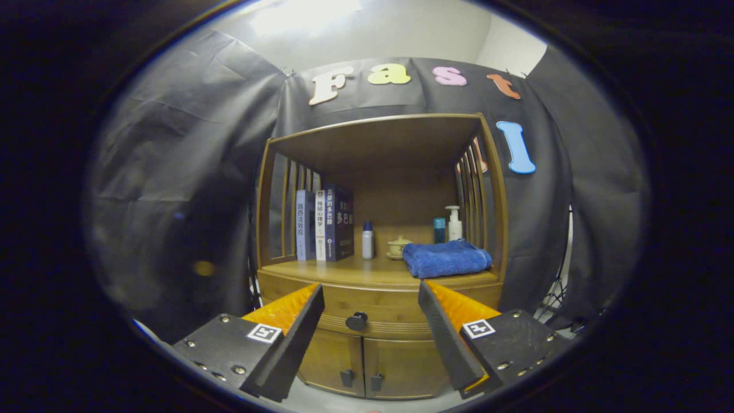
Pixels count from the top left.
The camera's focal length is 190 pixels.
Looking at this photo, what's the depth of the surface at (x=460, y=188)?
Somewhere near 0.603 m.
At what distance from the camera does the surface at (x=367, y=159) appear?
The depth is 0.607 m.
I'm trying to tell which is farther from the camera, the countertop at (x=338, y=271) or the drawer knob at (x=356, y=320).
The countertop sits farther back.
